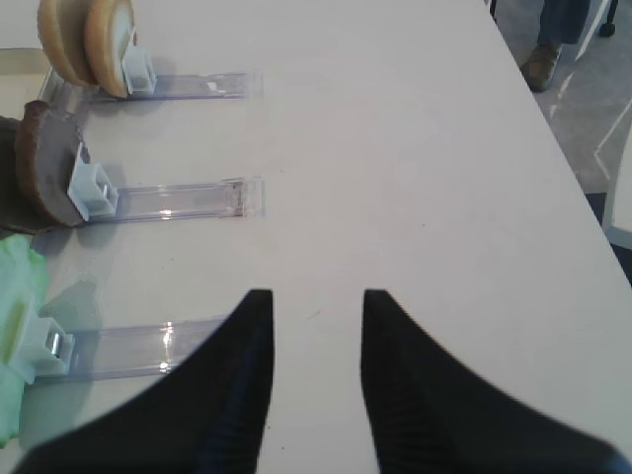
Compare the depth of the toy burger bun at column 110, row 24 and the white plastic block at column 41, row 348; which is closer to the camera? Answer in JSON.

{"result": "white plastic block"}

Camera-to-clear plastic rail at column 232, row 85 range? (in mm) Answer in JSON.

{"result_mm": 490}

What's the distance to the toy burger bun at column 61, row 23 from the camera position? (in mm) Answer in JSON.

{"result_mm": 389}

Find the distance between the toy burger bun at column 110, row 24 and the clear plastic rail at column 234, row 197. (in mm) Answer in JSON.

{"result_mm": 180}

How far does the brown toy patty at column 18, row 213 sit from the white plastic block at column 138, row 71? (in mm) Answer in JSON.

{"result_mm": 181}

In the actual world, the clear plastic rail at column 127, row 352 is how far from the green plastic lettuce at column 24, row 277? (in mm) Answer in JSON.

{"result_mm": 79}

